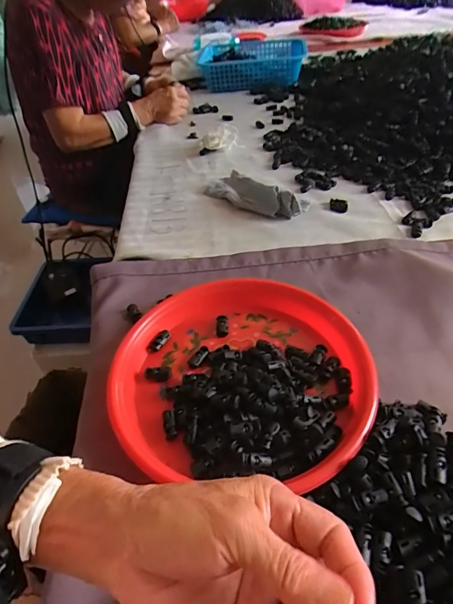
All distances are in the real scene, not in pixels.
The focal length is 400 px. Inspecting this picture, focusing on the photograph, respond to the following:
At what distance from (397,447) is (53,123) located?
95.7 centimetres

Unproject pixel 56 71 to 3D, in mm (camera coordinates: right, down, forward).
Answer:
(-350, -475, 818)

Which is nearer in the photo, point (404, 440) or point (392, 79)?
point (404, 440)

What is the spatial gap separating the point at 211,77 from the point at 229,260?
795 mm

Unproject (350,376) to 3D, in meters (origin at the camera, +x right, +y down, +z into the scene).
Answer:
(0.126, 0.075, 0.405)

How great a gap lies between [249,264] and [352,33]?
4.342 feet

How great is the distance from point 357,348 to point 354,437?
3.71 inches

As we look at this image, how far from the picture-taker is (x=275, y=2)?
1.848 metres

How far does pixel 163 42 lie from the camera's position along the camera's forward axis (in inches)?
60.42

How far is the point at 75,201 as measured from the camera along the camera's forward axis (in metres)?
1.093

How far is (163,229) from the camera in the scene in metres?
0.636

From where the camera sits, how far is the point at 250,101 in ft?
3.479

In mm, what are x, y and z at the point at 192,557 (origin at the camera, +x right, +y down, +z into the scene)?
(-15, 111, 172)

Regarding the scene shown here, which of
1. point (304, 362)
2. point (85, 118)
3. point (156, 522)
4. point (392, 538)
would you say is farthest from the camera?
point (85, 118)

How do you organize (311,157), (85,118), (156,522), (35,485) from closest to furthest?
(156,522), (35,485), (311,157), (85,118)

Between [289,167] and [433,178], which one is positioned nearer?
[433,178]

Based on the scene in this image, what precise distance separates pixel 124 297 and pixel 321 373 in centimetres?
26.7

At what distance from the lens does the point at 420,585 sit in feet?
0.849

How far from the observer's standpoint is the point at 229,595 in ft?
0.639

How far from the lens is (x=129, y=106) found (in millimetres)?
938

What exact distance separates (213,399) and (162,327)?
0.125m

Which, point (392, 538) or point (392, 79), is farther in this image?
point (392, 79)

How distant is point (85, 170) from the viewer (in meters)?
1.020
